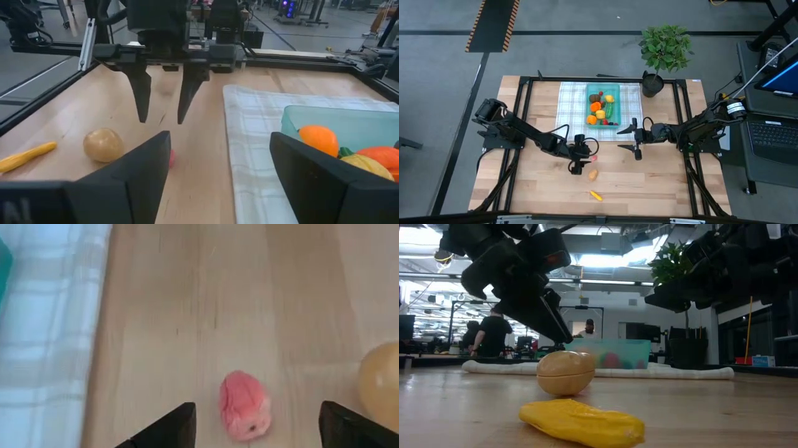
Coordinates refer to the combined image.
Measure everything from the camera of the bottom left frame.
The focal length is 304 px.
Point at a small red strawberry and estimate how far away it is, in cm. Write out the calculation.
Location: (244, 408)
Edges: (245, 373), (245, 441)
Size in pixels = 441 − 373 = 68 px
True size ≈ 3.4 cm
Depth = focal length × true size ÷ size in pixels = 304 × 3.4 ÷ 68 = 15.2 cm
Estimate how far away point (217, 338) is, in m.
0.183
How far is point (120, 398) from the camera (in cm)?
17.2
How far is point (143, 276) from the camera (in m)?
0.205
